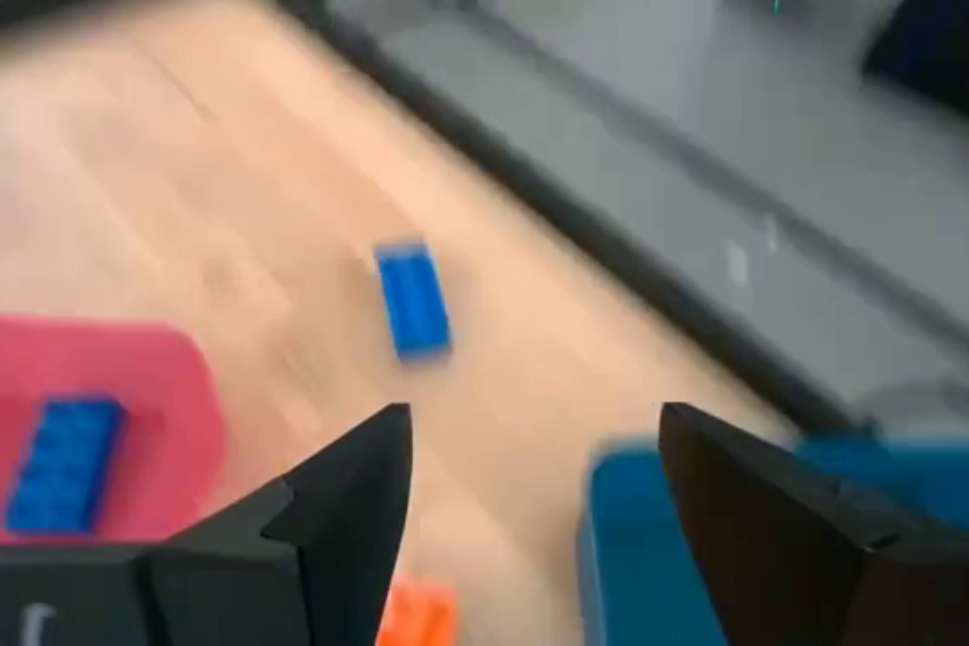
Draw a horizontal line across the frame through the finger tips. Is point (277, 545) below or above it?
Point (277, 545) appears below the finger tips in the frame.
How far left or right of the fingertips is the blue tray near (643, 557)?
The side-to-side move that centers the gripper on the blue tray near (643, 557) is 67 millimeters to the right.
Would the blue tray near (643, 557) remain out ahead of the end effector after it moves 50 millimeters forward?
Yes.
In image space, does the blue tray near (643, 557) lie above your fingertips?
No.
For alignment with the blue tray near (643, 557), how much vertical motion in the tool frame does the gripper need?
Viewed through the wrist-mounted camera, the blue tray near (643, 557) is displaced vertically from the gripper's boresight by 143 millimeters down.
